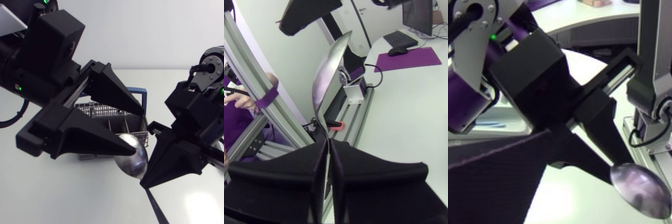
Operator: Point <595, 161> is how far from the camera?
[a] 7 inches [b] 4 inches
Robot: a
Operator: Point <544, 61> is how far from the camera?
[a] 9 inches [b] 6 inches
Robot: b
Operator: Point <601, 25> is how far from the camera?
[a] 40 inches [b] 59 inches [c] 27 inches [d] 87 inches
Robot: d
